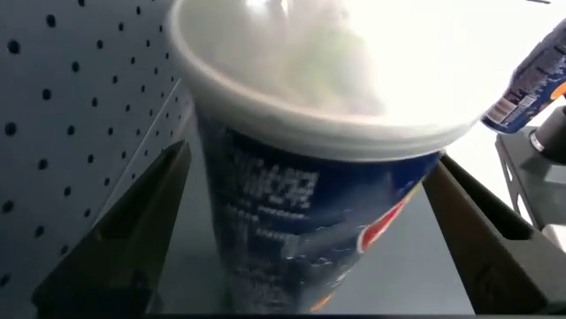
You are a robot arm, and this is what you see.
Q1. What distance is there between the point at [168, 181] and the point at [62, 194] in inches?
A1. 4.9 inches

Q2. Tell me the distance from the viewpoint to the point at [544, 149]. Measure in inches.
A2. 18.7 inches

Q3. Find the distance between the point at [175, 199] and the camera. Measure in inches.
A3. 4.3 inches

